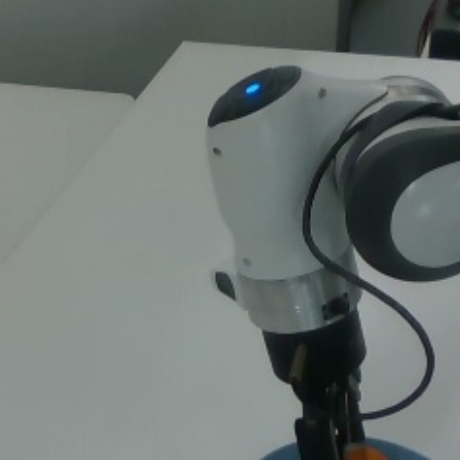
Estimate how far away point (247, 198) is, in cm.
81.6
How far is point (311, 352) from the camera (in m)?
0.882
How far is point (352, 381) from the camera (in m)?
0.945
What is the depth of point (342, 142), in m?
0.810
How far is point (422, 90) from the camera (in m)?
0.811
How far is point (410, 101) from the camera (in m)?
0.788
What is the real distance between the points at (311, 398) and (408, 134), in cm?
23.8
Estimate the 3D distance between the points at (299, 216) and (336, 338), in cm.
11.1
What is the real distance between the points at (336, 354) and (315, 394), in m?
0.038
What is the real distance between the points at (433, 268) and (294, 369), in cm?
17.5
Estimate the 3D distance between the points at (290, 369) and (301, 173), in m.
0.164
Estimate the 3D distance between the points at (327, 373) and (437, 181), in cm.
21.2
